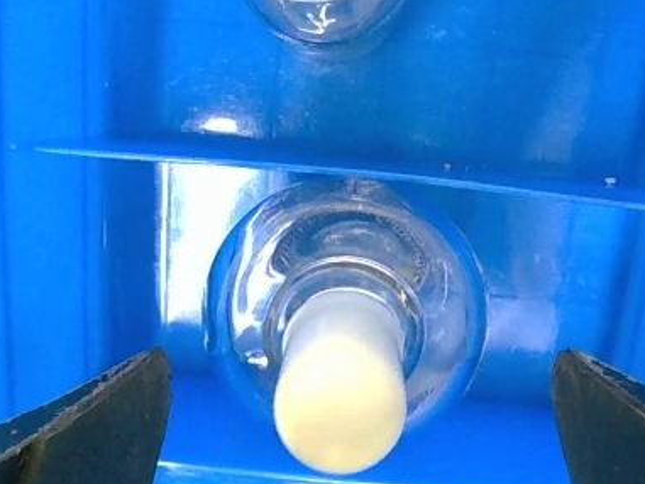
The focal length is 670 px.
If this photo were printed and then turned round through a full circle, which side would the blue bin located at <618, 78> be on, right or left?
right
Hit the blue bin located at <618, 78> from its right side, as seen in the image: would it move toward the picture's middle?
yes
